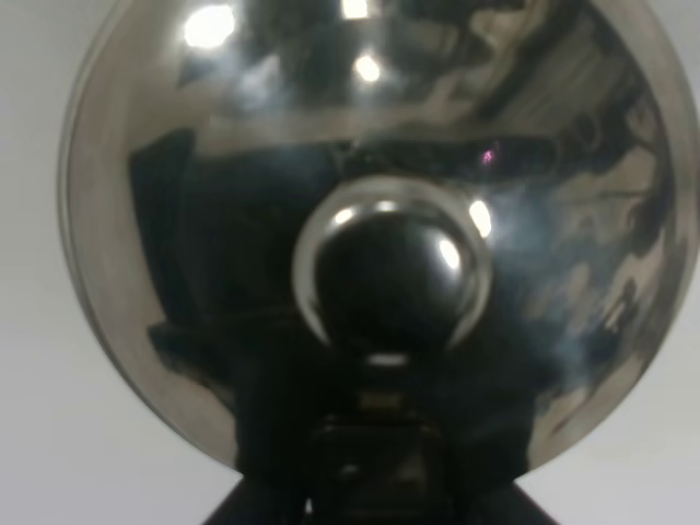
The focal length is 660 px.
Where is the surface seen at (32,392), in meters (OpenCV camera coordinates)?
(-0.132, 0.055, 0.281)

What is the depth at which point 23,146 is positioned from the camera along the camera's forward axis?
0.264 metres

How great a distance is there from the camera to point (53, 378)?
0.280 meters

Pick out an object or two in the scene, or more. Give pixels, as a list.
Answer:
- teapot [372, 164]

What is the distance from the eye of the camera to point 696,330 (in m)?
0.234

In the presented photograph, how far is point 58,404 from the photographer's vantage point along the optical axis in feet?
0.927

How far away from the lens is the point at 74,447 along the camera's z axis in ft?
0.941

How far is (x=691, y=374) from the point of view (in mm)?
251

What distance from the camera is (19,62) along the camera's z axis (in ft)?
0.856

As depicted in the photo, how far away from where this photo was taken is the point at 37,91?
26.3cm
